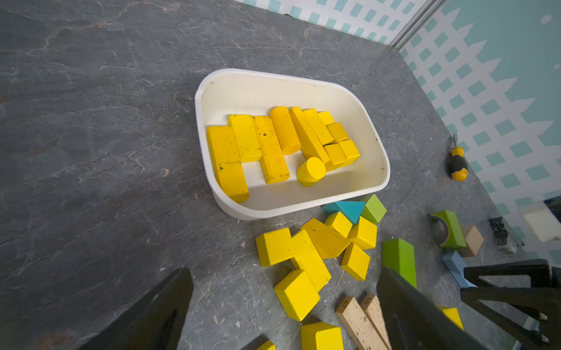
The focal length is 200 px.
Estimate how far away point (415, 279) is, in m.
0.26
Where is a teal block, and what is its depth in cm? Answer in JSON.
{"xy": [351, 208], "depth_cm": 26.2}
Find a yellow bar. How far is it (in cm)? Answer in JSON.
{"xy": [226, 164], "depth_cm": 22.3}
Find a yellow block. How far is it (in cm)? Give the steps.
Pixel: (273, 164)
Edge pixels: (261, 116), (278, 182)
Apparent span = sqrt((278 - 261)^2 + (182 - 116)^2) = 68 px
Physical span: about 9.2 cm
Distance = focal length * physical span / apparent span = 200 * 9.2 / 68 = 27.1 cm
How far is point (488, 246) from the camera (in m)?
0.41
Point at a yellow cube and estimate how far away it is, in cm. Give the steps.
Pixel: (275, 244)
Edge pixels: (258, 252), (293, 242)
Apparent span = sqrt((293 - 258)^2 + (252 - 242)^2) = 36 px
Physical span: about 3.9 cm
Distance = focal length * physical span / apparent span = 200 * 3.9 / 36 = 21.7 cm
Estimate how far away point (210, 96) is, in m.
0.22
